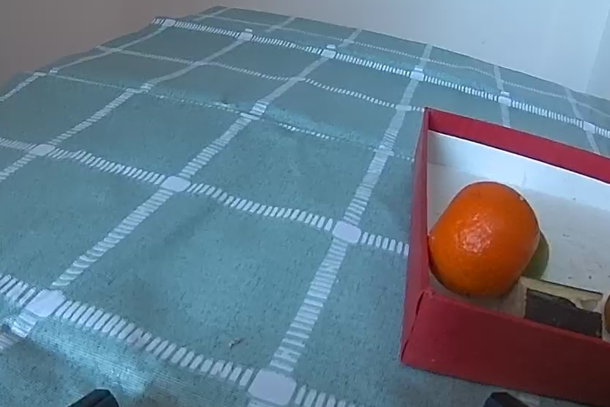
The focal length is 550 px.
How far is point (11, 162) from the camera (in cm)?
27.0
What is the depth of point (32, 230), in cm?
22.2
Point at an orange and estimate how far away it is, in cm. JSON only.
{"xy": [482, 243], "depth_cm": 17.6}
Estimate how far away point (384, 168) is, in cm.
32.0
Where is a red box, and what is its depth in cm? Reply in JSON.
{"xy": [449, 336], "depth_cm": 17.7}
